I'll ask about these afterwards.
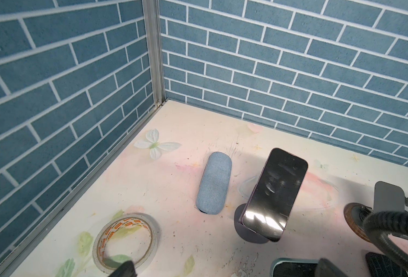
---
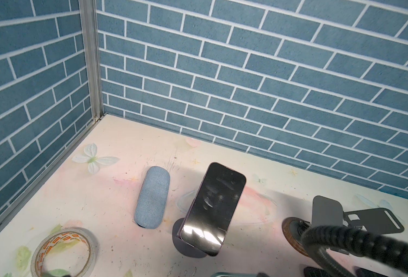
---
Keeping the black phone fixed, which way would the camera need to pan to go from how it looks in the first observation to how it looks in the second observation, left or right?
Right.
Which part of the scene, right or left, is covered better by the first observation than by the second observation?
Left.
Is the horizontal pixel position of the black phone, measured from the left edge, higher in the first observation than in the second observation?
Yes.
